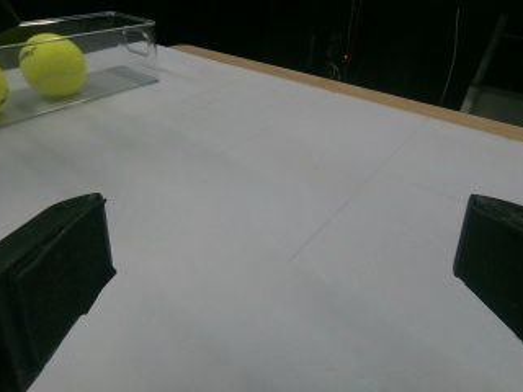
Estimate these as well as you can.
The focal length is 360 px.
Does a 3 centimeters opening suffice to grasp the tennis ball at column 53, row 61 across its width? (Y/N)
N
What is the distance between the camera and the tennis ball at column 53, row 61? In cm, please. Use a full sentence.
From the look of it, the tennis ball at column 53, row 61 is 35.8 centimeters from the camera.
